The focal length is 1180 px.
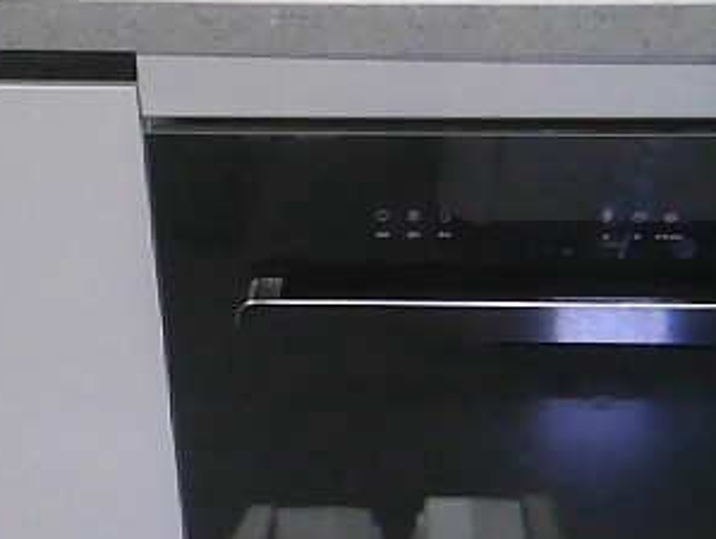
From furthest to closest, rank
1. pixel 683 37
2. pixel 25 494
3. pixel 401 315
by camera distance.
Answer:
pixel 25 494
pixel 401 315
pixel 683 37

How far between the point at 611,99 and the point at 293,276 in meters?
0.283

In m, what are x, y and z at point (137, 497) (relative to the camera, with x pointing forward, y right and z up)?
(1.056, -0.195, -0.202)

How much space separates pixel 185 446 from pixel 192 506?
0.205 ft

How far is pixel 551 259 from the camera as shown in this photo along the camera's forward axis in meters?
0.935

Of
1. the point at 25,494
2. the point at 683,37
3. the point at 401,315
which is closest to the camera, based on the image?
the point at 683,37

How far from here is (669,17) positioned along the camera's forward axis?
0.851 metres

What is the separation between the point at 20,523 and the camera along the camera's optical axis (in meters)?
1.077

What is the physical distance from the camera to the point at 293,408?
1.000 m

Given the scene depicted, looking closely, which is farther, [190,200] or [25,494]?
[25,494]

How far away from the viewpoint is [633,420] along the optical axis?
99.1cm

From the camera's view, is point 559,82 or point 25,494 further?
point 25,494

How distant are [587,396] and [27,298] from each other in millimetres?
468

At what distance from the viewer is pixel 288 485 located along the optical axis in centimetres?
103.4

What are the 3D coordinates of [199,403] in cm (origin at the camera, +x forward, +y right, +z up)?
(100.3, -13.3, -11.4)

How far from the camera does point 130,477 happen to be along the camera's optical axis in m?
1.047

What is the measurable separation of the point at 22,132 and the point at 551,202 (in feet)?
1.341

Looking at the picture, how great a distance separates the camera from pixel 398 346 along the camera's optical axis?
96.9cm

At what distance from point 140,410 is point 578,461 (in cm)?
37.7

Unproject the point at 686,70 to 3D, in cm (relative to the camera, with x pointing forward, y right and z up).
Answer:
(87.1, 24.2, 14.6)

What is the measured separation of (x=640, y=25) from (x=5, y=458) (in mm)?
644

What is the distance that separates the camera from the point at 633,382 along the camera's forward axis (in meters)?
0.975

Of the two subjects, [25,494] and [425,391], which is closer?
[425,391]
